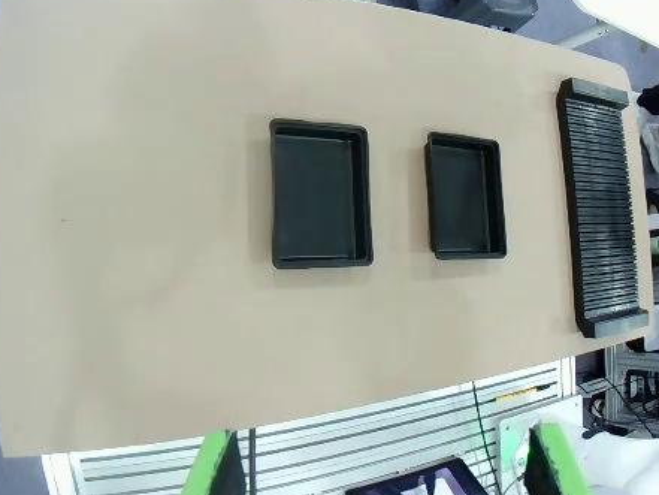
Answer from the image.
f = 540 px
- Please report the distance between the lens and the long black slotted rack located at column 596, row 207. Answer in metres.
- Its depth is about 0.922 m.
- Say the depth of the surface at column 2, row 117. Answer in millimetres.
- The surface at column 2, row 117 sits about 560 mm away.
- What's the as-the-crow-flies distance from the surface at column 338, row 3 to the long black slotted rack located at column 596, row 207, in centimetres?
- Close to 59.1 cm.
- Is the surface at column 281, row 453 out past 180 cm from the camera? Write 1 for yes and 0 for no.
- 0
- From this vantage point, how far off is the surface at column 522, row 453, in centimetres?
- I'd estimate 100.0 cm.
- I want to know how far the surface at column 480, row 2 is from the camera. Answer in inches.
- Approximately 59.2 in.
